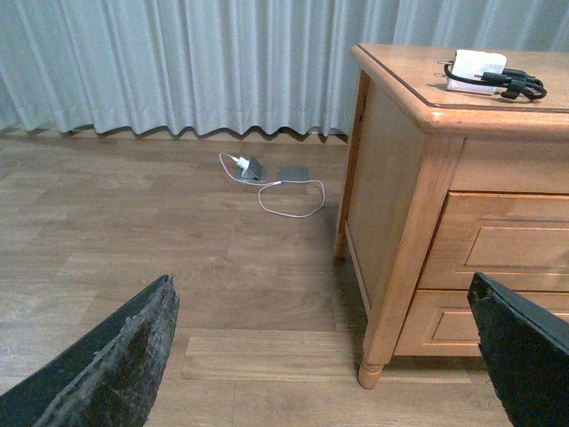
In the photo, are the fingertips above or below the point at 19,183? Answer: Below
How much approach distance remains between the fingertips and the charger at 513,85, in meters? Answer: 0.277 m
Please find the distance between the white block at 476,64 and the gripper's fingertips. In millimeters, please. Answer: 361 mm
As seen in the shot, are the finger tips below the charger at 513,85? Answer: Yes
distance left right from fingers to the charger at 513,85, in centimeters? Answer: Right 21.1 cm
